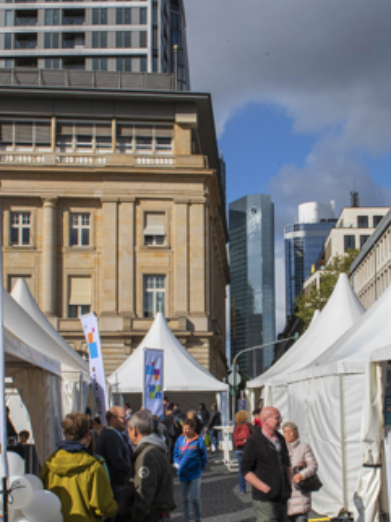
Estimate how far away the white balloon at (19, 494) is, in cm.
443.2
